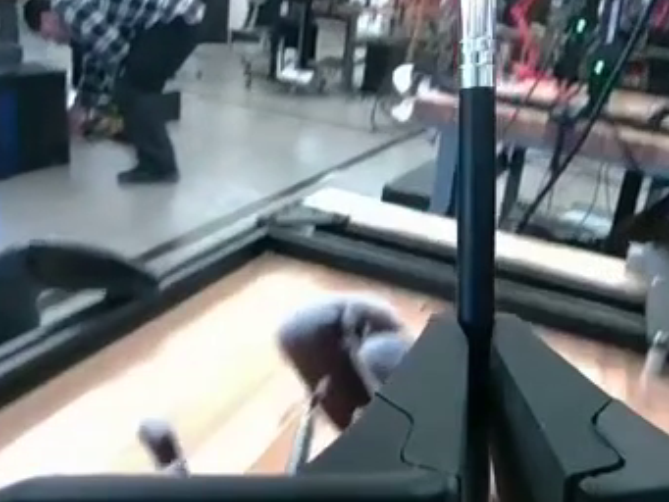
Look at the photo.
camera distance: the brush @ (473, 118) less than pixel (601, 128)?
yep
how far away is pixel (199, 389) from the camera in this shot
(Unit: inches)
~14 in
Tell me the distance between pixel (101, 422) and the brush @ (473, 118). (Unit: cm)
~29 cm
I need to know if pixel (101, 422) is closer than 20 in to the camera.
yep
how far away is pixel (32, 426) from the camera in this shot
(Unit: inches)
~13 in
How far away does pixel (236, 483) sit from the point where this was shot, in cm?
~4 cm
